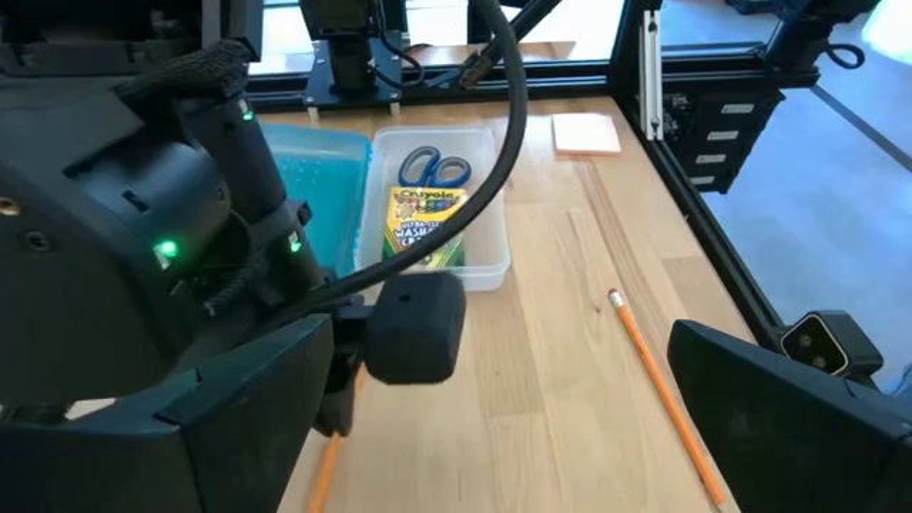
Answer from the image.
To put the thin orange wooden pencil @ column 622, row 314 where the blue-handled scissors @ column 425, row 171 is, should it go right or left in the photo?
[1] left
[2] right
1
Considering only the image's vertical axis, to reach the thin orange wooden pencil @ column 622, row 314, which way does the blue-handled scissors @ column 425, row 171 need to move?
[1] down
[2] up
1
